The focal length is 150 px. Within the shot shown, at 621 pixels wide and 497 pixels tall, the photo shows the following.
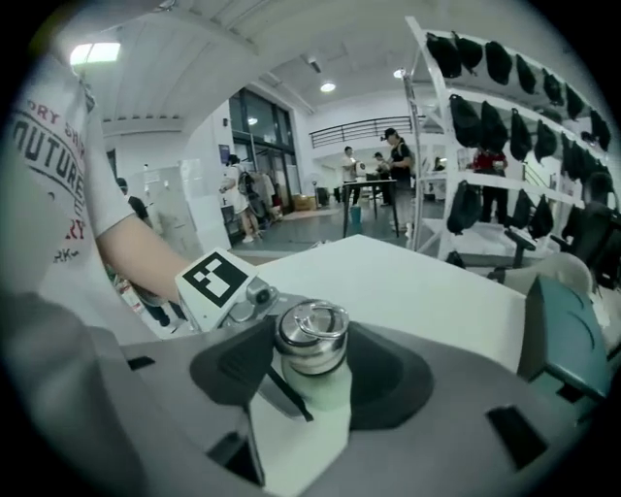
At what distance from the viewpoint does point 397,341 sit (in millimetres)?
66

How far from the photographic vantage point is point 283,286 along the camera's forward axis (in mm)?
376

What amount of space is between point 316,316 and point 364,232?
2.23 m

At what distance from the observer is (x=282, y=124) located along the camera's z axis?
14.488ft

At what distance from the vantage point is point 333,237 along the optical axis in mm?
2100

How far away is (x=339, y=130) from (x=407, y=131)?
2405mm

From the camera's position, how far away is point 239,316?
0.13 metres

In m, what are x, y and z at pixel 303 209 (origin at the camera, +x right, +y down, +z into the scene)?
(-0.350, -1.427, 5.044)

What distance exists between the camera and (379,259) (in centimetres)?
42.2

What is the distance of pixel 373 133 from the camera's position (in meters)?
4.10

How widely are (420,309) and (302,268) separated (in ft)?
1.09

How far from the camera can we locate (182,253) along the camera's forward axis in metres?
1.78

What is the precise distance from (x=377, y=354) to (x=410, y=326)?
19.7 centimetres

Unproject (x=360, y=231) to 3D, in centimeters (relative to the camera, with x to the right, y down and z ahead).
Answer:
(74.2, -28.3, 222.0)

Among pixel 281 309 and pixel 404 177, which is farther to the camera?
pixel 404 177

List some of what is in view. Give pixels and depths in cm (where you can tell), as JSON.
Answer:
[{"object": "steel lid", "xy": [311, 338], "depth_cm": 8.6}, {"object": "ring", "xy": [313, 315]}]

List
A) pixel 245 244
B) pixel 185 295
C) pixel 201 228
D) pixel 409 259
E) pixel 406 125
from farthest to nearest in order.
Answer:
pixel 406 125, pixel 245 244, pixel 201 228, pixel 409 259, pixel 185 295

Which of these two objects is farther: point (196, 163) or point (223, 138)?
point (223, 138)
